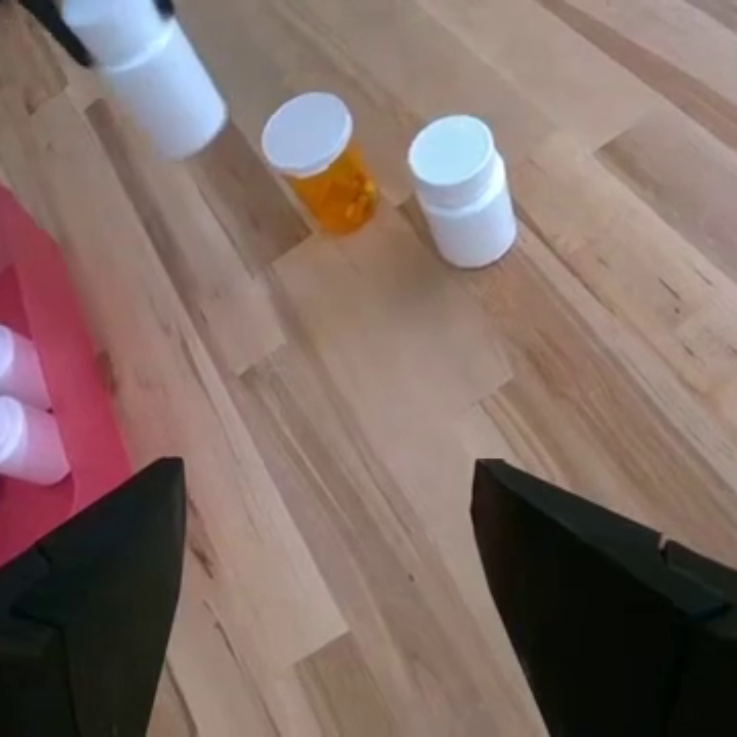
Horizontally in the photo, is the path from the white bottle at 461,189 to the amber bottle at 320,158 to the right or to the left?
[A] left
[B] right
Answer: [A] left
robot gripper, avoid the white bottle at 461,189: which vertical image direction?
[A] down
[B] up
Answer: [A] down
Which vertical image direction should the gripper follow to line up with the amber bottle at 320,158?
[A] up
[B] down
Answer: [A] up
